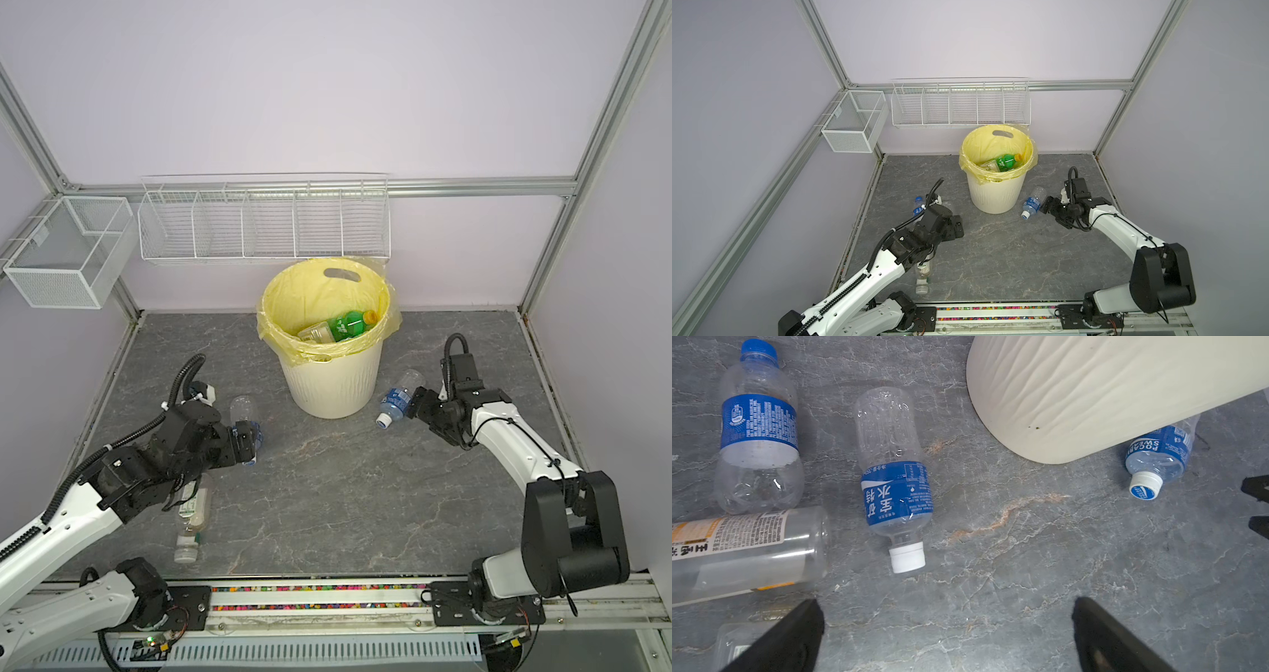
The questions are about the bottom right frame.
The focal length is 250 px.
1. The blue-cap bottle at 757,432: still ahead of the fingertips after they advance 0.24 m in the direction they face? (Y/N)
N
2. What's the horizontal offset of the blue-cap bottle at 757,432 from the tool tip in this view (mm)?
149 mm to the left
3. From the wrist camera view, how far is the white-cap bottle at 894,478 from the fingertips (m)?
0.140 m
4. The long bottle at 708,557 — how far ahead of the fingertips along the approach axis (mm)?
75 mm
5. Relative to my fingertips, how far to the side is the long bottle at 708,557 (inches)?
6.4 in to the left
